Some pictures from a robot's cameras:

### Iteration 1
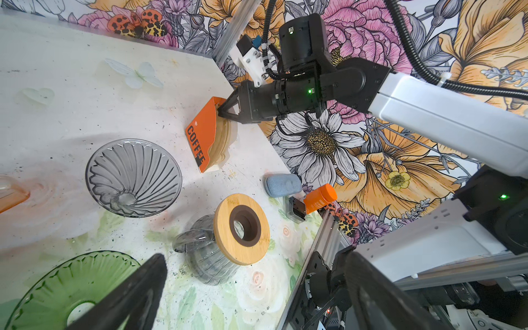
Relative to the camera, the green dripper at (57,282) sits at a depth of 16.5 cm.
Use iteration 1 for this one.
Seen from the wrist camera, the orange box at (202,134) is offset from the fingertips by 11.5 cm to the left.

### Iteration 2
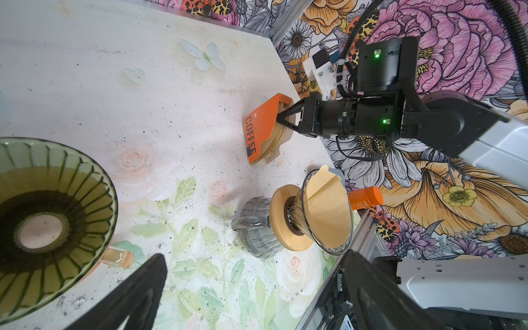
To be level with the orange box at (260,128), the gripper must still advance 34.3 cm.
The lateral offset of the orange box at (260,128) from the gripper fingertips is 1.1 cm to the right.

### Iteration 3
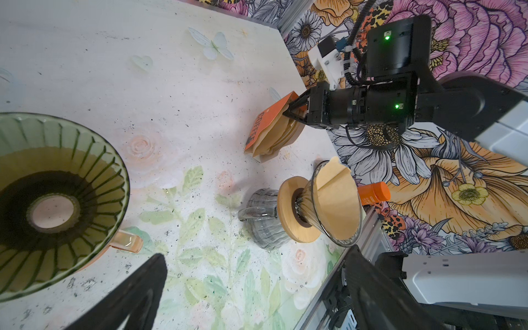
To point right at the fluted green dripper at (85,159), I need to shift 13.3 cm to the left and 2.2 cm up.

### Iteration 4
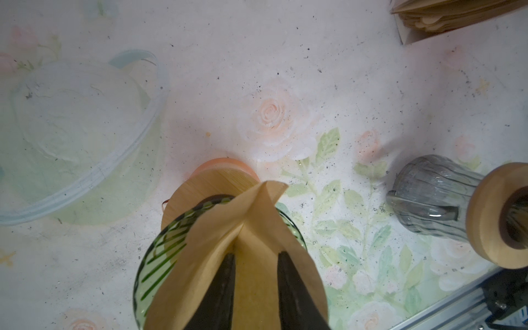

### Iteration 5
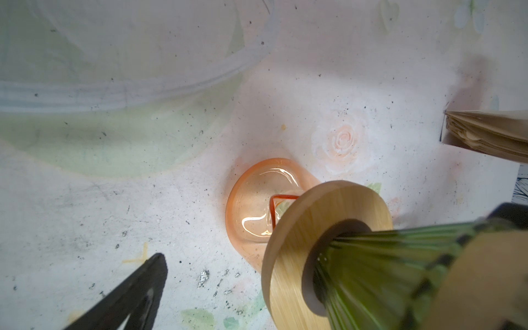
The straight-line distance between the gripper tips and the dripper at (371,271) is 5.1 cm.
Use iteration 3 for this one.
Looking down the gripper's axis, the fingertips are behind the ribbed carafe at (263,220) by 17.3 cm.
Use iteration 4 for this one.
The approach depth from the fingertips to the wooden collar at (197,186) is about 6.7 cm.
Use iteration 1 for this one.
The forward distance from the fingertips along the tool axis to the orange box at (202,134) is 32.5 cm.
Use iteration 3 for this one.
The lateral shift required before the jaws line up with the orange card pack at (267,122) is 2.5 cm to the right.
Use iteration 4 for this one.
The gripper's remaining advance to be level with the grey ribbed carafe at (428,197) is 11.0 cm.
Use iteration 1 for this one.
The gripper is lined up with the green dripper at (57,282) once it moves 17.7 cm to the left and 7.9 cm down.
